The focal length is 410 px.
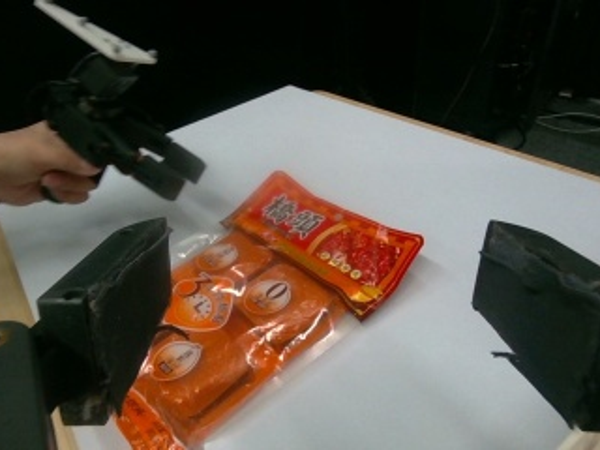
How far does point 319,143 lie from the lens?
54.4cm

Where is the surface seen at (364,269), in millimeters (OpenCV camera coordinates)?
(52, 36, 335)

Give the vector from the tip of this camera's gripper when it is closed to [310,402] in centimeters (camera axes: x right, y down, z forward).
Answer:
(0.3, 10.6, 14.9)

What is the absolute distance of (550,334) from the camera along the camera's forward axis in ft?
0.254

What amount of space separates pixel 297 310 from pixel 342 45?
1.429m

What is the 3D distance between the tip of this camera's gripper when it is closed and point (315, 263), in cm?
23.4

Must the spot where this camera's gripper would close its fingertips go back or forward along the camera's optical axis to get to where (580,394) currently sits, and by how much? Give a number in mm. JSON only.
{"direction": "back", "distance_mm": 42}

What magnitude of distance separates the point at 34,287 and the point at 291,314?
254 mm

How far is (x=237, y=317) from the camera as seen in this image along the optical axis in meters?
0.302

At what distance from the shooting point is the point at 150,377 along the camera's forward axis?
266 millimetres

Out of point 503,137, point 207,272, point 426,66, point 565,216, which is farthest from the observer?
point 503,137

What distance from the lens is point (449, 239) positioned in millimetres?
373

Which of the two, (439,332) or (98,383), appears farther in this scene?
(439,332)

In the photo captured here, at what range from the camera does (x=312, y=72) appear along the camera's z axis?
161.9cm

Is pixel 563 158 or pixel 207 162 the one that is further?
pixel 563 158

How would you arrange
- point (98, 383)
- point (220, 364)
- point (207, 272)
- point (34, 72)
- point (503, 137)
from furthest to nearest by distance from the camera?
point (503, 137) > point (34, 72) > point (207, 272) > point (220, 364) > point (98, 383)

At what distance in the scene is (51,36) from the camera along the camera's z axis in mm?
999

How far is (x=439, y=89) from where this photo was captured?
150.4 cm

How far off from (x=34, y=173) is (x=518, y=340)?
0.384 metres

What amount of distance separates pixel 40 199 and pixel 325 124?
1.230 ft

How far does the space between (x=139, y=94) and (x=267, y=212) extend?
0.981 m

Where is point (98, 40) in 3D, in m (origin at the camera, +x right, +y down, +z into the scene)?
(-0.154, -0.142, 0.303)

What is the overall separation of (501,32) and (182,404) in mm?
1565

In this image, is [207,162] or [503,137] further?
[503,137]

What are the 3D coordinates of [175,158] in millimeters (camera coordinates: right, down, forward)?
(-111, -59, 357)

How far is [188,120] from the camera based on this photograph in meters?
1.346

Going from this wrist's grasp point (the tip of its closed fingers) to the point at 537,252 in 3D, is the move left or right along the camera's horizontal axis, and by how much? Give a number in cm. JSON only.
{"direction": "right", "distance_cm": 4.3}
